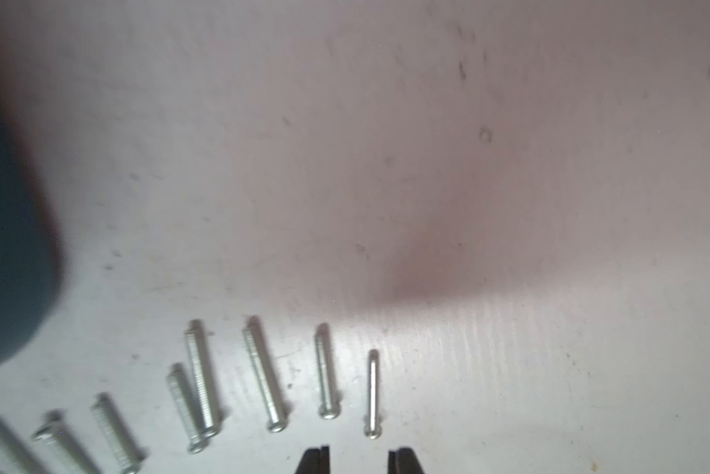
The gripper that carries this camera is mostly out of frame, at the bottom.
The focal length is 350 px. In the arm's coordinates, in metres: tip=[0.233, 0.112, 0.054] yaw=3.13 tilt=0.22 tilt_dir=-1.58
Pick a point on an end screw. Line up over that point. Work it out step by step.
End screw: at (373, 390)
Spot straight below the gripper: (373, 363)
Gap right in the picture ≈ 0.000 m
Gap up in the picture ≈ -0.012 m
Picture right, in the arm's axes = (cos(yaw), sin(yaw)) = (cos(3.13), sin(3.13)) = (-1.000, 0.012)
Picture up, in the arm's axes = (-sin(yaw), cos(yaw)) = (-0.012, -1.000)
Move = gap right × picture right + gap up × picture up = 0.000 × (-1.000, 0.012) + (-0.012) × (-0.012, -1.000) = (0.000, 0.012) m
Target = tip + move = (0.233, 0.112) + (0.000, 0.012) = (0.233, 0.124) m
Length of the move = √(0.000² + 0.012²) = 0.012 m
Lined up before the move (within 0.02 m)? 0.012 < 0.02, so yes
